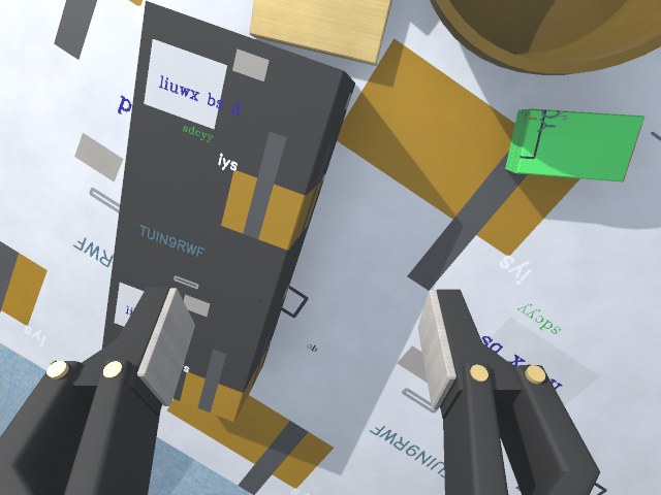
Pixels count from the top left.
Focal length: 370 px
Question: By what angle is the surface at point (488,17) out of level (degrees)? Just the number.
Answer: 0

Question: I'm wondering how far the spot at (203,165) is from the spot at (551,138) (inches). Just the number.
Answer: 7.7

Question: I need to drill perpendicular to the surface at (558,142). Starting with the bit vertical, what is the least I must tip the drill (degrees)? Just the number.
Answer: 0

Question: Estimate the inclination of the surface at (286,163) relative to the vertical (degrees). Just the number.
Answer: 90

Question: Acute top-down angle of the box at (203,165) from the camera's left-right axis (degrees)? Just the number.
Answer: 71

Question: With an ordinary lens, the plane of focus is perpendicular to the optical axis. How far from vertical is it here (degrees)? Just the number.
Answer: 69

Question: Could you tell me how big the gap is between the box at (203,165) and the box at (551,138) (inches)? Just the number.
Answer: 4.0

